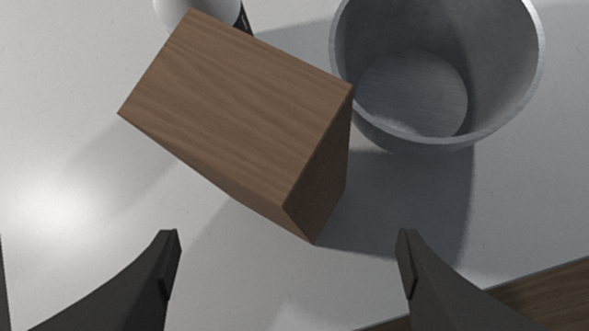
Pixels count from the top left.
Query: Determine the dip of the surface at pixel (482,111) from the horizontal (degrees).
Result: 75
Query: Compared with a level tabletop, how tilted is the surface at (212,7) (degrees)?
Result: 60
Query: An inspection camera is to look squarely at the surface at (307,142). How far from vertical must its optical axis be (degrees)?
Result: 0
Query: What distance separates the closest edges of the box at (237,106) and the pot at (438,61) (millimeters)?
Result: 32
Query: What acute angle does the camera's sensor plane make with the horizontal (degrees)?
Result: 15
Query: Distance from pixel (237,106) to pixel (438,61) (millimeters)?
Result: 299
